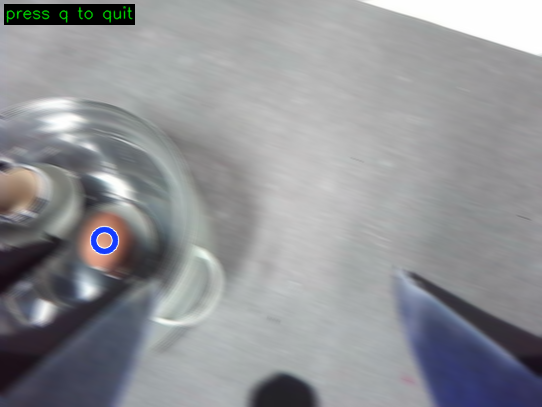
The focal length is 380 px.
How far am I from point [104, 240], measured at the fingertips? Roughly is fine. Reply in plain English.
It measures 30 cm.
